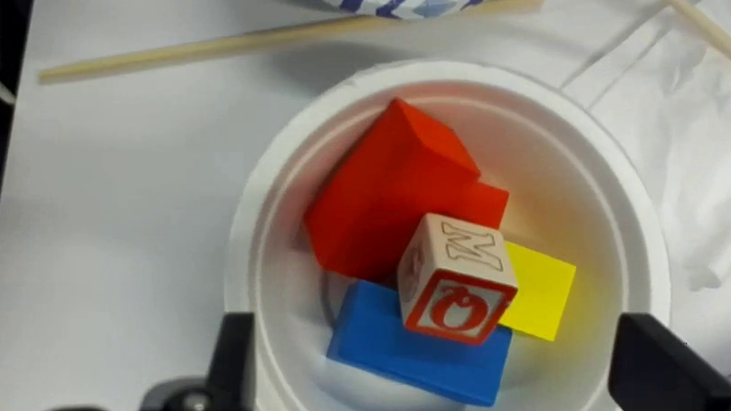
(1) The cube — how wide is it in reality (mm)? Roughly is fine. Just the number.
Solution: 44
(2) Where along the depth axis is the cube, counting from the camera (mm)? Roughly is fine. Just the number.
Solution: 214
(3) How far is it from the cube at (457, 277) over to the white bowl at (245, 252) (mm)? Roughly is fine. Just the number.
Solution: 69
